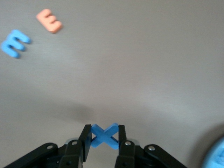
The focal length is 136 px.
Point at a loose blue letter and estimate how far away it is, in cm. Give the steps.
Position in the image: (14, 43)
Opposite edges: (7, 54), (23, 33)
Size in the image = sqrt((23 - 7)^2 + (54 - 33)^2) = 26 px
Real size: about 3.7 cm
Distance from the camera = focal length * real size / size in the image = 136 * 3.7 / 26 = 19.4 cm
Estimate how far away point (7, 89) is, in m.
0.20
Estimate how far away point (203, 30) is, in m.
0.24
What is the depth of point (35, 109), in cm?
20.7
